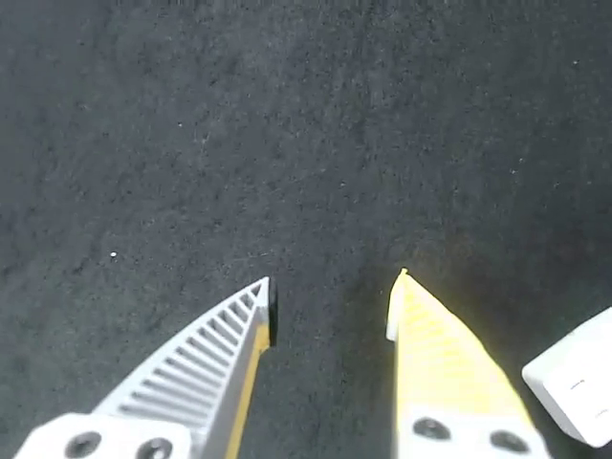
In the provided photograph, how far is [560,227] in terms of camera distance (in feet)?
0.588

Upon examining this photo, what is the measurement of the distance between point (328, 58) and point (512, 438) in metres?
0.165

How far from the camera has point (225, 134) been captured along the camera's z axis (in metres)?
0.191

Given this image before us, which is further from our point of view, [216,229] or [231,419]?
[216,229]

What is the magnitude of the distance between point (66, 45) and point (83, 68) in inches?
0.58

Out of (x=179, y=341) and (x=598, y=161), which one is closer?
(x=179, y=341)

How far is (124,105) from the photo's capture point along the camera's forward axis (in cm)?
19.5

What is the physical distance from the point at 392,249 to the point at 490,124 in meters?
0.069

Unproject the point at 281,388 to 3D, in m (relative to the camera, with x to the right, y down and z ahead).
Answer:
(-0.006, 0.064, 0.172)

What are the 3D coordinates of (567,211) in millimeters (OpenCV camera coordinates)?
(112, -6, 180)

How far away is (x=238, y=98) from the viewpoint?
19.4cm

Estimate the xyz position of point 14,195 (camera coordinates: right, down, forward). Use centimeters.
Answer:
(-12.2, -1.3, 18.9)

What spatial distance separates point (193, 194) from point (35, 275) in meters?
0.074

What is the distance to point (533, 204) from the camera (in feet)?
0.595

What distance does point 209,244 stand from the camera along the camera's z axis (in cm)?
18.3

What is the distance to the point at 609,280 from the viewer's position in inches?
6.89

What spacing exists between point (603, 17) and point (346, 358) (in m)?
0.190

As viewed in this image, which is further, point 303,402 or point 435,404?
point 303,402

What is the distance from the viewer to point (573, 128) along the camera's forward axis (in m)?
0.186

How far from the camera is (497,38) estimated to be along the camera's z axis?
0.194 metres

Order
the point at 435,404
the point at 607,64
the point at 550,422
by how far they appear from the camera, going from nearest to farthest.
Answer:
the point at 435,404 < the point at 550,422 < the point at 607,64

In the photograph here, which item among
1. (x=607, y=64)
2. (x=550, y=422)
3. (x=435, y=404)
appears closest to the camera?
(x=435, y=404)

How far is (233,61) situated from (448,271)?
131 millimetres
